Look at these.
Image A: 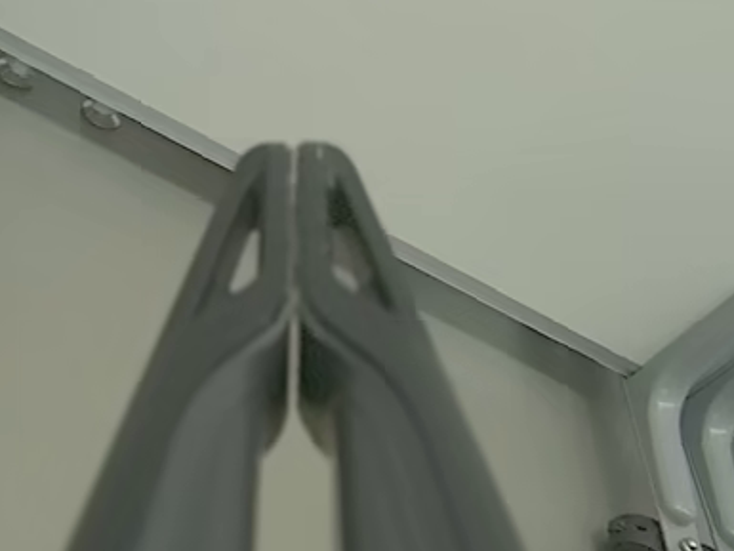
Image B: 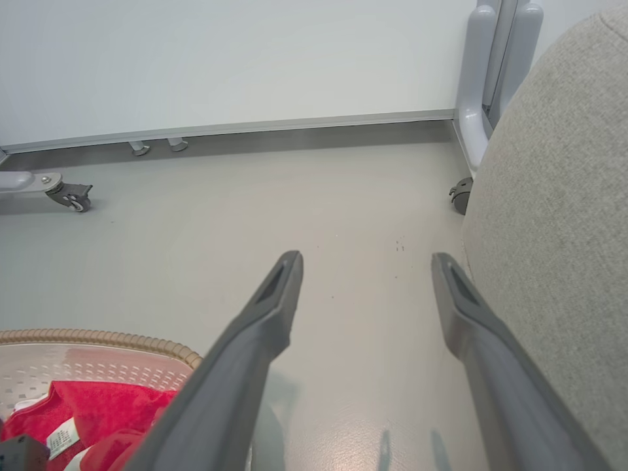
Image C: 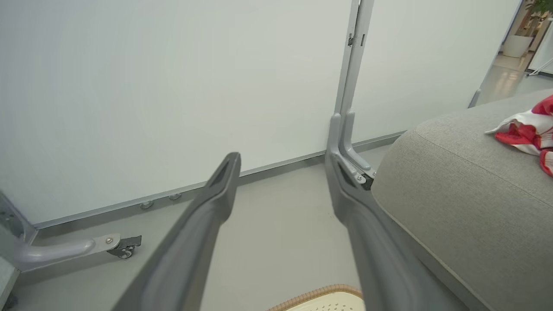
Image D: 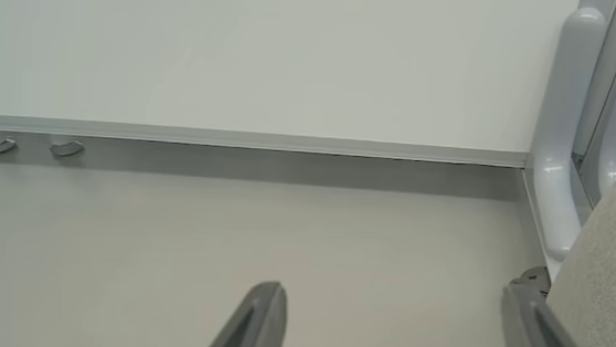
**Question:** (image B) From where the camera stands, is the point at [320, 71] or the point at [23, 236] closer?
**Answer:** The point at [320, 71].

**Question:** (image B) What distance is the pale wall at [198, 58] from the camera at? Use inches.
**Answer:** Estimated at 21.2 inches.

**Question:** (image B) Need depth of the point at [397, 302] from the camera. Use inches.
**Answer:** Somewhere near 16.3 inches.

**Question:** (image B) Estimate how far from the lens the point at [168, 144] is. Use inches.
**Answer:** Looks like 30.3 inches.

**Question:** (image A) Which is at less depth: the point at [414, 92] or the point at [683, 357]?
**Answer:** Should be the point at [414, 92].

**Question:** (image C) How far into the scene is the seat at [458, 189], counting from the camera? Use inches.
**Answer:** Depth: 15.4 inches.

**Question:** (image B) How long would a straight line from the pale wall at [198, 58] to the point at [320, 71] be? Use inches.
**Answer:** They're about 7.8 inches apart.

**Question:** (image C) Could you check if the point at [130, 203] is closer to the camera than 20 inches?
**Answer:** no

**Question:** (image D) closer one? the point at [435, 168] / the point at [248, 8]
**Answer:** It looks like the point at [248, 8] is nearer.

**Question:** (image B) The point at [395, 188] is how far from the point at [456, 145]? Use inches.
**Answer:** I'd say 6.5 inches.

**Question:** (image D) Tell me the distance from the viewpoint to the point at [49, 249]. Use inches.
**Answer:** 23.8 inches or so.

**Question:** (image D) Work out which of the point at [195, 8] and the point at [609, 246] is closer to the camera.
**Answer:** It looks like the point at [609, 246] is nearer.

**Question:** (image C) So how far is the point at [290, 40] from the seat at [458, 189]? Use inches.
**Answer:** Just about 20.4 inches.

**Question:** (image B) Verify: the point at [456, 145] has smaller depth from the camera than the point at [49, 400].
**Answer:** no

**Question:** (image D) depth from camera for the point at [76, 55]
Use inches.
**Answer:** Maybe 24.3 inches.

